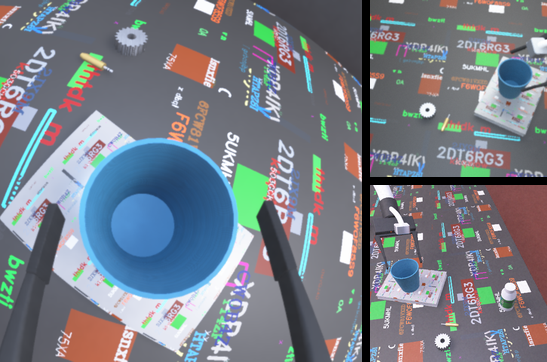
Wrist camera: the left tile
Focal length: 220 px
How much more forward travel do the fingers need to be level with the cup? 0.05 m
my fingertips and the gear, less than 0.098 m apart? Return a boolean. false
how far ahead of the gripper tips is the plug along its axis 0.21 m
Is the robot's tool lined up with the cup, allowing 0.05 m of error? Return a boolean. false
